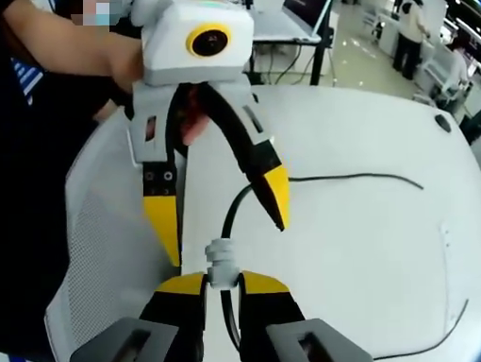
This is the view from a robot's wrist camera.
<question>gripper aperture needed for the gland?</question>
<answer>1.6 centimetres</answer>
